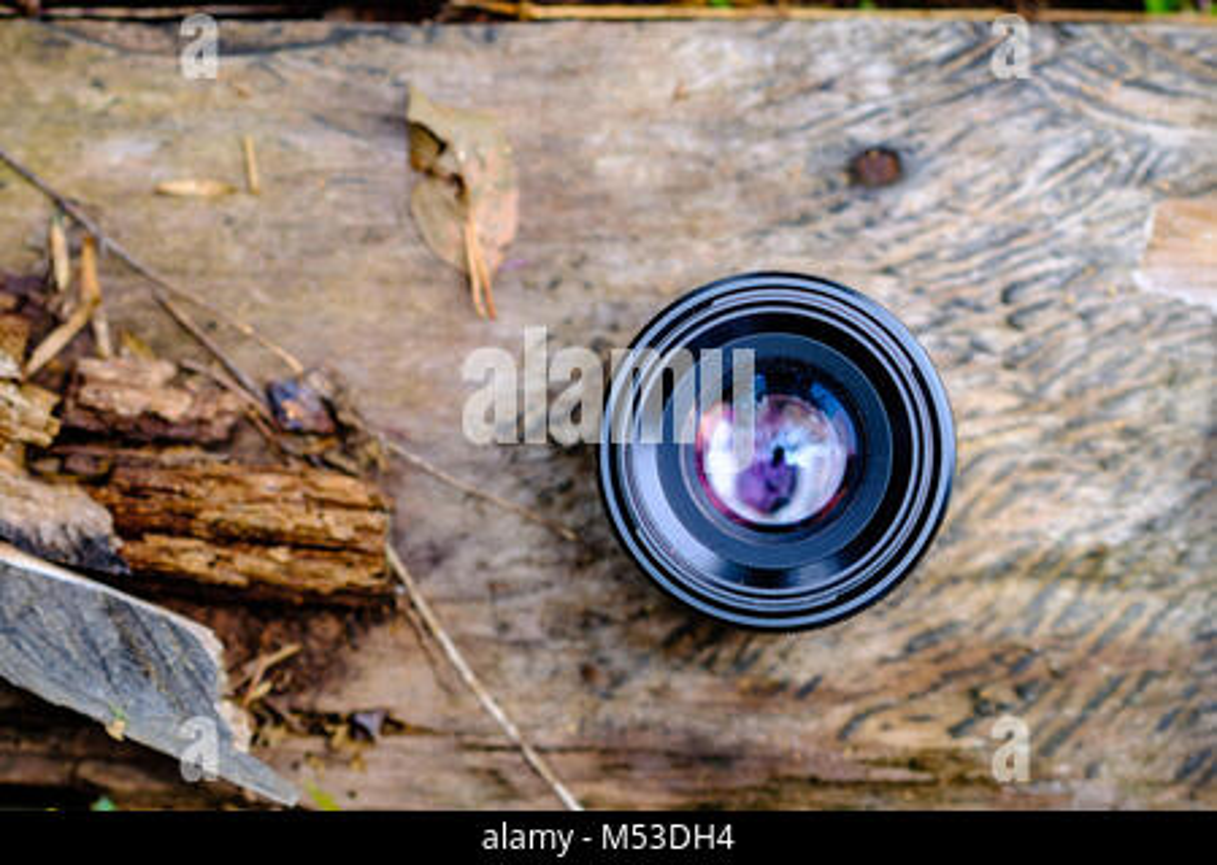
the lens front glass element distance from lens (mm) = 242
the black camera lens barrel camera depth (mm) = 241
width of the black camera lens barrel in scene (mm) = 63
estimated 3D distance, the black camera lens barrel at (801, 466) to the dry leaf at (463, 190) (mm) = 82
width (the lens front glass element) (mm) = 31
